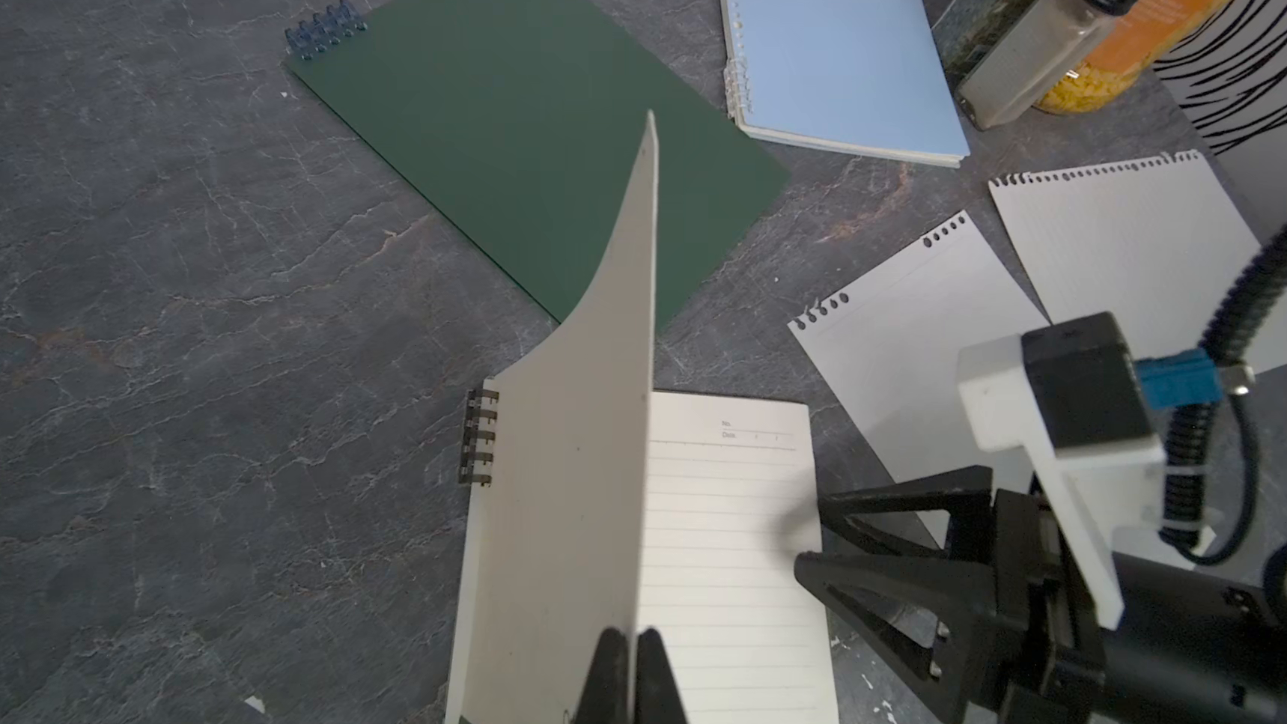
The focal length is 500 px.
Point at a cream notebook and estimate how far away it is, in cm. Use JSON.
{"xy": [728, 557], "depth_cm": 25.7}
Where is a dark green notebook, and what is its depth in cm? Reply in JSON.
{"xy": [494, 86], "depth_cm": 32.0}
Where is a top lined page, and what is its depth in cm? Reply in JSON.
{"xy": [728, 607], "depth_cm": 24.9}
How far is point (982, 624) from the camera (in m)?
0.179
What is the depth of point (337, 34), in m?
0.307
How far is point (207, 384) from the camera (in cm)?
23.5
